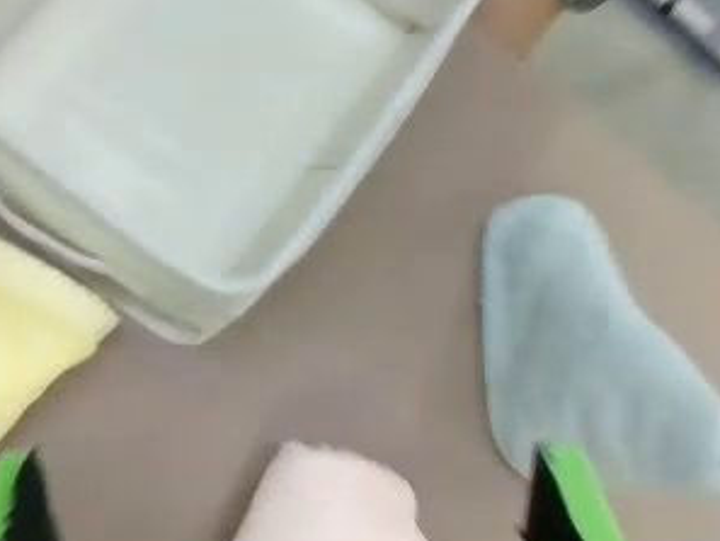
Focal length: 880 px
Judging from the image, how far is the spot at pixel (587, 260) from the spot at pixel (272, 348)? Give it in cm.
Going straight from the spot at pixel (587, 260) to the spot at pixel (272, 348) covers 19.3 centimeters.
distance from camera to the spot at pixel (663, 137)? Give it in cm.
Looking through the camera, the spot at pixel (663, 137) is about 186.3 centimeters away.
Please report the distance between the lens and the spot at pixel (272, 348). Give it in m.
The depth of the spot at pixel (272, 348) is 0.512 meters.
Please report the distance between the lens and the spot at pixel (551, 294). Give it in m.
In camera coordinates, the spot at pixel (551, 294) has a depth of 0.507 meters.
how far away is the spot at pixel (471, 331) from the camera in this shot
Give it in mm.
The estimated depth of the spot at pixel (471, 331) from the camera is 559 millimeters.
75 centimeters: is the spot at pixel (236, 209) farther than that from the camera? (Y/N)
N.
